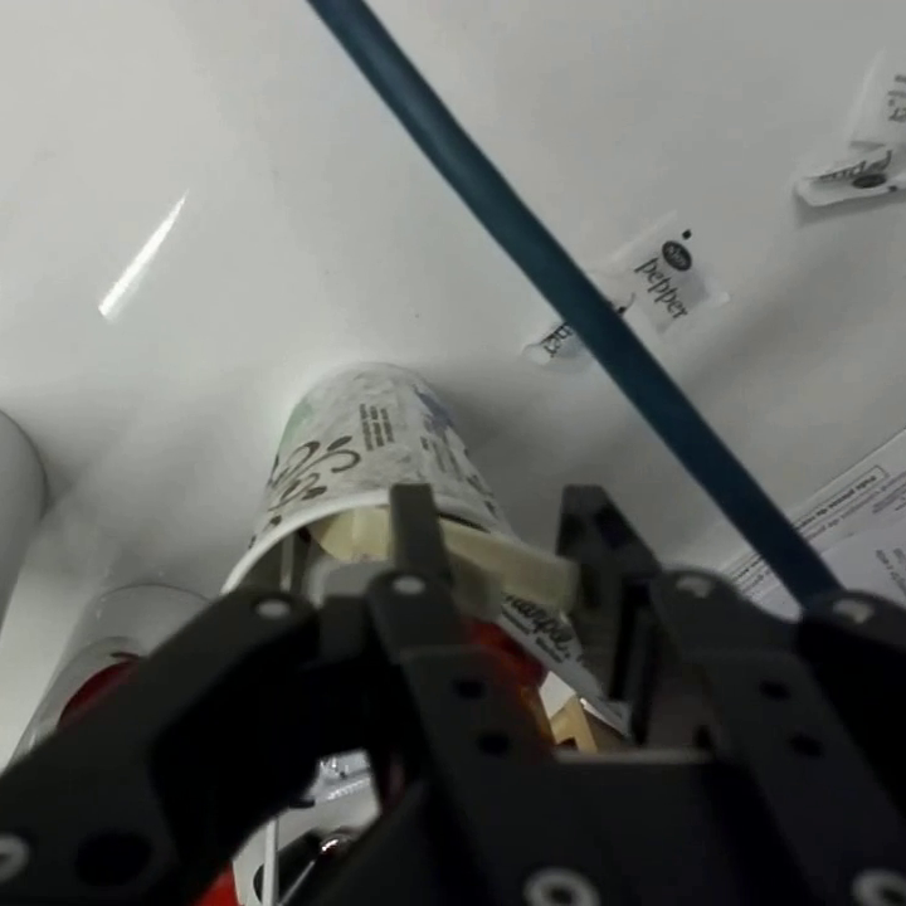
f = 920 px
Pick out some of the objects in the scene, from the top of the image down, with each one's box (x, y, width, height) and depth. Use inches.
1. white paper cup: [225, 364, 286, 226], 10.4 in
2. brown cardboard box: [550, 696, 79, 56], 15.5 in

